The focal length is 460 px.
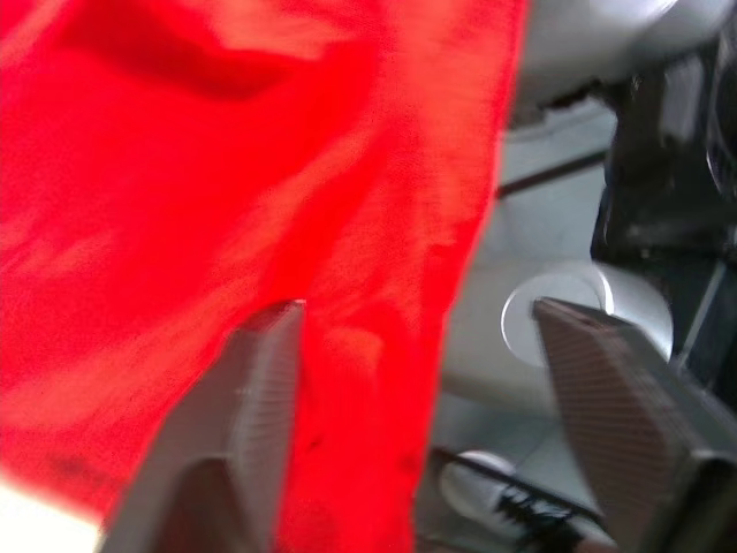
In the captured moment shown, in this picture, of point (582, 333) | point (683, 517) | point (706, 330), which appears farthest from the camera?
point (706, 330)

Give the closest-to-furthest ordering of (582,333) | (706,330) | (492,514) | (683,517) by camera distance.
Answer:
1. (683,517)
2. (582,333)
3. (706,330)
4. (492,514)

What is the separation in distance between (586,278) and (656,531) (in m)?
0.218

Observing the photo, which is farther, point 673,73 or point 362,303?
point 673,73

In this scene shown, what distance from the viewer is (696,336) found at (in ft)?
0.800

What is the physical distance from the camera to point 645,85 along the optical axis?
27.7cm

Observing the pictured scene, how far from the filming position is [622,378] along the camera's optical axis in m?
0.069

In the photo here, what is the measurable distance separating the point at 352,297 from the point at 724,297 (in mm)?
246

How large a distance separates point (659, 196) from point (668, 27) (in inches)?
3.80

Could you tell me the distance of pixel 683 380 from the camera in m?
0.067

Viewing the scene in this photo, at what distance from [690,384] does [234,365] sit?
0.069 m

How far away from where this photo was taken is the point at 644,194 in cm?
27.4

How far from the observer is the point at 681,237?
0.845 feet

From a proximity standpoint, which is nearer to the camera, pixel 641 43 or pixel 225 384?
pixel 225 384

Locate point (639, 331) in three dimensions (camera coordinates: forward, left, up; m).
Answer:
(0.079, -0.048, -0.010)

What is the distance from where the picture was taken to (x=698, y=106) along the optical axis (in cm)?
24.9

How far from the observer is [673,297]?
25.9 cm

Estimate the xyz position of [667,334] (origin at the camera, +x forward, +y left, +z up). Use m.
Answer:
(0.244, -0.163, -0.033)

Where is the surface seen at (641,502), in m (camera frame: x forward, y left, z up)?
(0.065, -0.040, -0.033)

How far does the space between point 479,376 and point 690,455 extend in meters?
0.239

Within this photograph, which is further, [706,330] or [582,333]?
[706,330]

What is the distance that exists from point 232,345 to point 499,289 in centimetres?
24.4

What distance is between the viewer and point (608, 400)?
7.2cm
